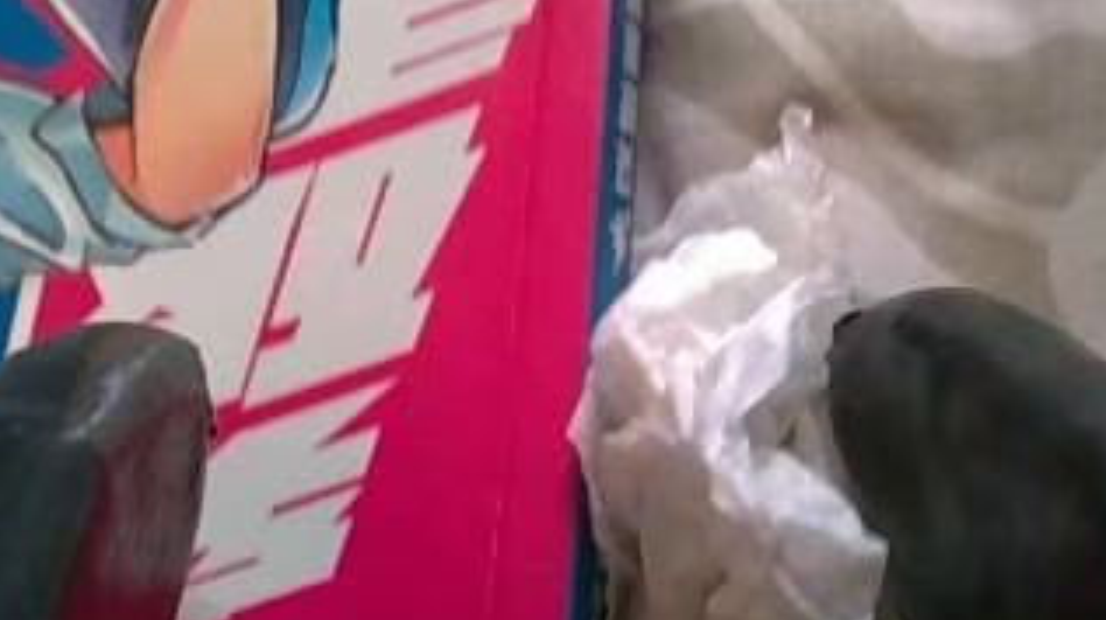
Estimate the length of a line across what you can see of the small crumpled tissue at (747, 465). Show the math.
Real span: about 2.0 cm
Endpoints: (578, 441), (845, 479)
Apparent span = sqrt((845 - 578)^2 + (479 - 441)^2) = 270 px
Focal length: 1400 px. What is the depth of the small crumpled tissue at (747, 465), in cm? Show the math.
Distance from the camera = focal length * real span / apparent span = 1400 * 2.0 / 270 = 10.4 cm
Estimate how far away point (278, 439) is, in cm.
11.1
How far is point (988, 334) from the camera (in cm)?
9.2
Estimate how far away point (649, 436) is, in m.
0.102
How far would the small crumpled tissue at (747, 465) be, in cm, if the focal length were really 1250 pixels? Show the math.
Distance from the camera = focal length * real span / apparent span = 1250 * 2.0 / 270 = 9.3 cm
